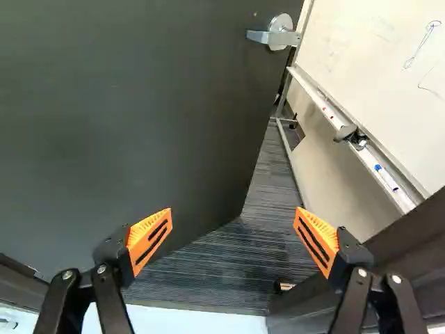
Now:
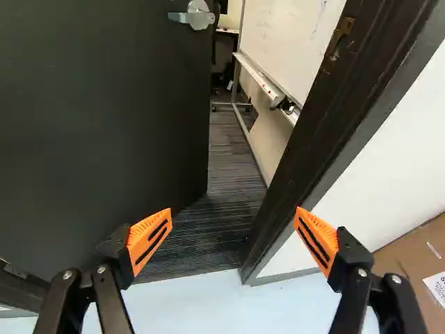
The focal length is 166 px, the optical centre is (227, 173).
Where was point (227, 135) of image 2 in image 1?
[266, 152]
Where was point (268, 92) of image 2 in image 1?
[329, 117]
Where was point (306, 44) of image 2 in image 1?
[396, 72]
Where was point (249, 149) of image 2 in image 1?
[291, 172]
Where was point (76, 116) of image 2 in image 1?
[129, 138]
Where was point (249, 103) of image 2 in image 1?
[294, 119]
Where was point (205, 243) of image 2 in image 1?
[231, 275]
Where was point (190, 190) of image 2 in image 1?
[223, 211]
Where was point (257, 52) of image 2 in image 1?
[319, 70]
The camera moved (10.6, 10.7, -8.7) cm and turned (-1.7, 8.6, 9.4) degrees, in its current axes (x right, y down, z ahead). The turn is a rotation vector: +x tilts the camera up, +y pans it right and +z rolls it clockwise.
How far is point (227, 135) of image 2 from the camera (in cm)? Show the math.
Same point in image 1: (266, 152)
Lens distortion: small
With the camera's turn undone = (266, 152) rotated by (1.7, -8.6, -9.4) degrees = (236, 144)
Parallax in x = 236 - 227 = 9 px, too small to triangulate
Depth by eye ≈ 186.0 cm
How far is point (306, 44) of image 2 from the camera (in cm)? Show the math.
Same point in image 1: (396, 72)
Lens distortion: too large to triangulate
Depth by eye ≈ 76.9 cm
